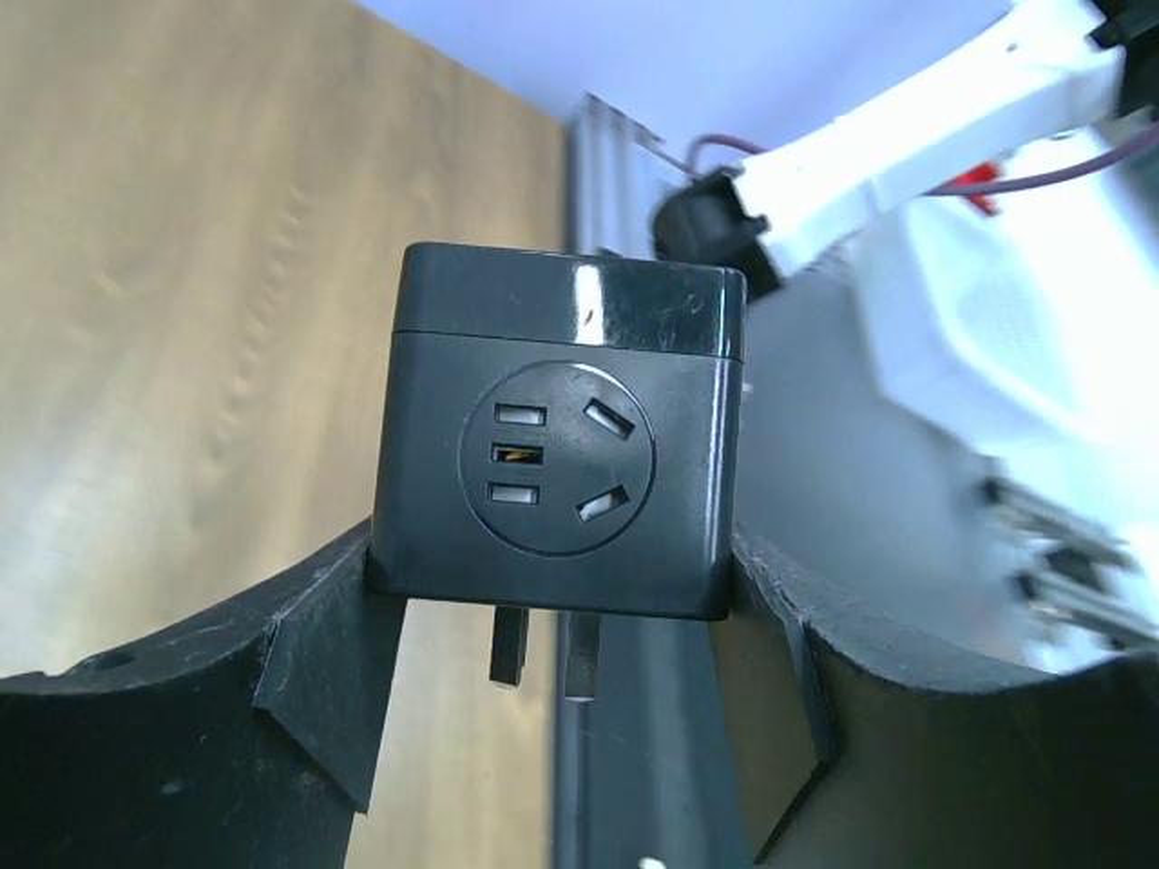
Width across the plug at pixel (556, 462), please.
About 0.057 metres.

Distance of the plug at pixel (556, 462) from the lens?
About 0.112 metres.

